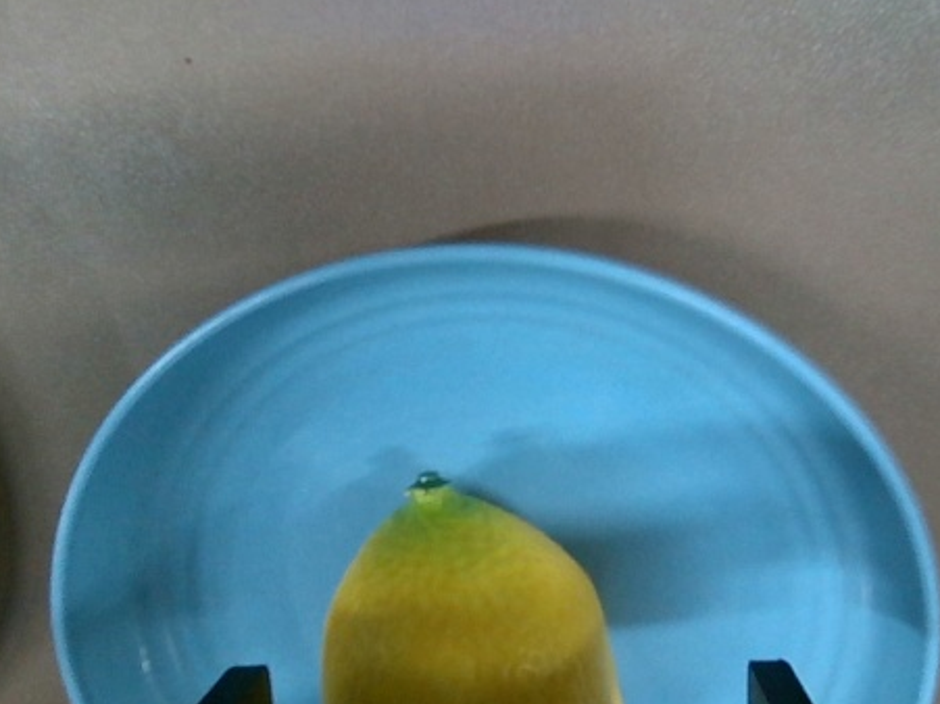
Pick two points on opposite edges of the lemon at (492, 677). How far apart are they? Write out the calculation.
Actual span ≈ 6.0 cm
Edges: (322, 677), (617, 677)
Span in pixels = 617 - 322 = 295 px
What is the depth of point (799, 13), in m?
0.157
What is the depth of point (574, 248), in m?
0.174
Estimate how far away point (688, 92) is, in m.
0.162
